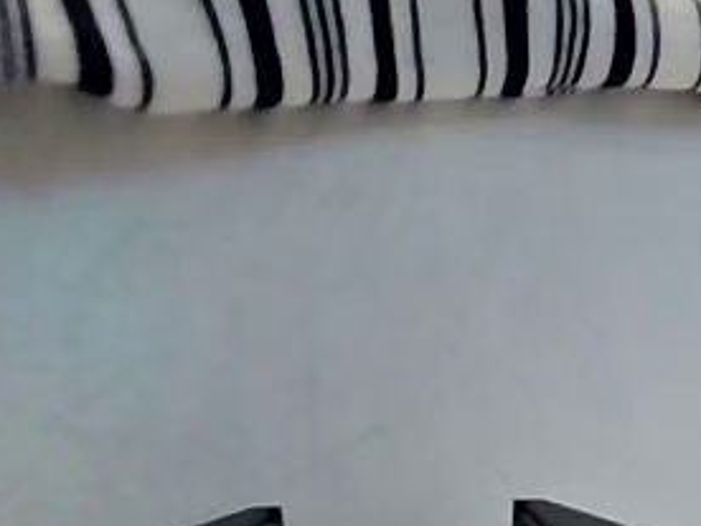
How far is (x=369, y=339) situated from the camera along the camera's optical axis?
0.13 meters

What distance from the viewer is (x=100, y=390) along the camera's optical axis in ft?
0.39

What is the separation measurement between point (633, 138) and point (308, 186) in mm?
68

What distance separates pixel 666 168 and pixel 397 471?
0.278 feet

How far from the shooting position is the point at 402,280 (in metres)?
0.14

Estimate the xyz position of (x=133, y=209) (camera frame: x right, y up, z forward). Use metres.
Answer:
(-0.033, 0.007, 0.126)

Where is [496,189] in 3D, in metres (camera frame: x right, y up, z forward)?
(0.027, 0.013, 0.145)

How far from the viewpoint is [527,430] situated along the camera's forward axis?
0.437 feet

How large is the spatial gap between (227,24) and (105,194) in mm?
31

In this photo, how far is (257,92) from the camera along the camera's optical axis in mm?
129

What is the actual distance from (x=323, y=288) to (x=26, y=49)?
0.169ft

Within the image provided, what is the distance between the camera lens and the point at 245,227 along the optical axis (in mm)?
130

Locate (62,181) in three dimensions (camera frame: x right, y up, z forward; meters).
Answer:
(-0.042, 0.011, 0.123)

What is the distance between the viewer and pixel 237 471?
0.391 ft

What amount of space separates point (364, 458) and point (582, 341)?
4.9cm

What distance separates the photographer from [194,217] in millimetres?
128

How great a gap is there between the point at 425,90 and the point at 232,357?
0.185 feet

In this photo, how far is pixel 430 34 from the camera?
13.8 cm
